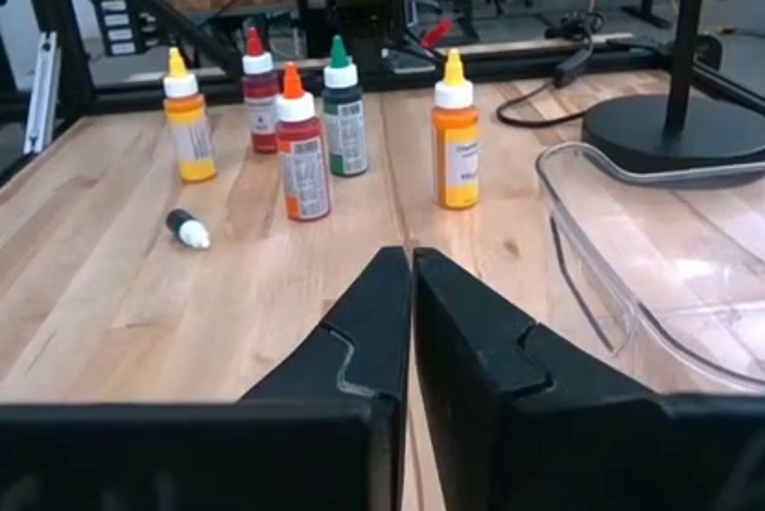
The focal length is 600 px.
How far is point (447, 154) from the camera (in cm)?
44.6
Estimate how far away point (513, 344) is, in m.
0.07
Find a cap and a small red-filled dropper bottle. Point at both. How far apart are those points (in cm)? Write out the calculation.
Cap: at (452, 89), depth ≈ 43.1 cm
Small red-filled dropper bottle: at (260, 78), depth ≈ 56.6 cm
Gap in the image plane ≈ 16.3 cm
Depth gap = 56.6 - 43.1 = 13.5 cm
Total distance = sqrt(gap in the image plane^2 + depth gap^2) = sqrt(16.3^2 + 13.5^2) = 21.2 cm
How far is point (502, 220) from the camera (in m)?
0.45
